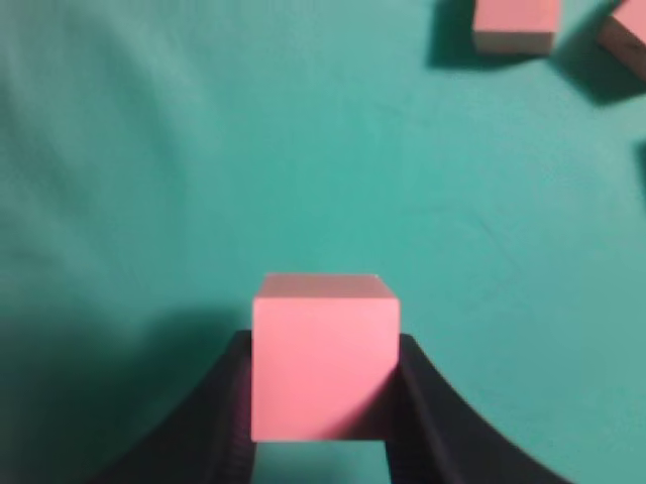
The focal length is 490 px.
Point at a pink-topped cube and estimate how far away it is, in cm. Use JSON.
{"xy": [326, 330], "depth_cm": 9.9}
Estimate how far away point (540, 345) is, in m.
0.213
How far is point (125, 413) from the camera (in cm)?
29.4
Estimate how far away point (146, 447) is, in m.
0.073
